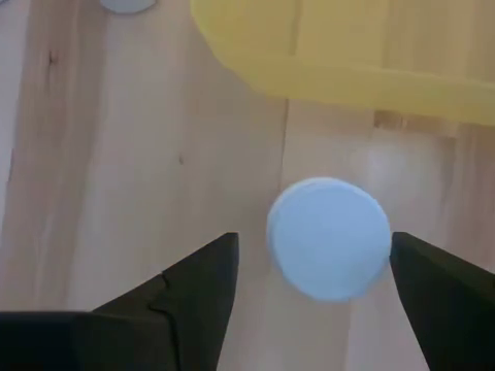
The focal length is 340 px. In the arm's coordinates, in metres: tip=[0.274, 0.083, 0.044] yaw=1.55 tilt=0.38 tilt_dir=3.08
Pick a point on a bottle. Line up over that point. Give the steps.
Bottle: at (328, 239)
Going straight down, the gripper lands at: (317, 245)
Gap right in the image ≈ 0.002 m
Gap up in the image ≈ 0.003 m
Image right, in the arm's axes = (cos(yaw), sin(yaw)) = (cos(1.55), sin(1.55)) = (0.021, 1.000)
Image up, in the arm's axes = (-sin(yaw), cos(yaw)) = (-1.000, 0.021)
Move = gap right × image right + gap up × image up = 0.002 × (0.021, 1.000) + 0.003 × (-1.000, 0.021) = (-0.003, 0.002) m
New position = tip + move = (0.274, 0.083) + (-0.003, 0.002) = (0.271, 0.085) m
Distance to move = √((-0.003)² + 0.002²) = 0.004 m
Lined up before the move (within 0.02 m)? 0.004 < 0.02, so yes
